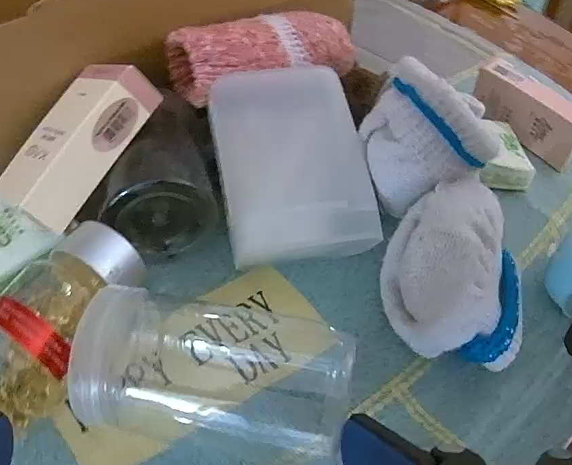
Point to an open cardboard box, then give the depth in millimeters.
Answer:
[115, 9], 217 millimeters

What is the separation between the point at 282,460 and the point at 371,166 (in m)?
0.127

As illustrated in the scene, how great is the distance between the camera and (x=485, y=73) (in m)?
0.316

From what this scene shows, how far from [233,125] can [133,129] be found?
0.142 ft

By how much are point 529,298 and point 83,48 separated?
0.249 metres

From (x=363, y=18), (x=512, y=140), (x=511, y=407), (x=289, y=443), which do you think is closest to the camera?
(x=289, y=443)

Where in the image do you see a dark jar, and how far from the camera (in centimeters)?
(156, 193), 20.6 centimeters

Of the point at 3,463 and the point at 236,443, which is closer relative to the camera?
the point at 3,463

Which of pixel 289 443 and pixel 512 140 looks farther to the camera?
pixel 512 140

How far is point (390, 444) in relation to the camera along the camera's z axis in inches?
4.32

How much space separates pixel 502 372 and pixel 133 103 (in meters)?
0.199

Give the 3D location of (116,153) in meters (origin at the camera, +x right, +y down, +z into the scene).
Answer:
(-0.071, -0.035, 0.208)

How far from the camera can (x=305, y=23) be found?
238 mm

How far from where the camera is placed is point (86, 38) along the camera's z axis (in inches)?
8.49

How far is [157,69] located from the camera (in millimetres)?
255

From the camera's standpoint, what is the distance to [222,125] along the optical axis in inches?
8.37

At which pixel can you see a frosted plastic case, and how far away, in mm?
(287, 158), 209 mm

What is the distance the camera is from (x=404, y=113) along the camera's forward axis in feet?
0.684

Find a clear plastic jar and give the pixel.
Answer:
(211, 371)

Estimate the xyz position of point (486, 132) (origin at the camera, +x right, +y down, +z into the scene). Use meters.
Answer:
(0.088, -0.044, 0.206)

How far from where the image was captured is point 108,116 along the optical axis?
0.200 metres
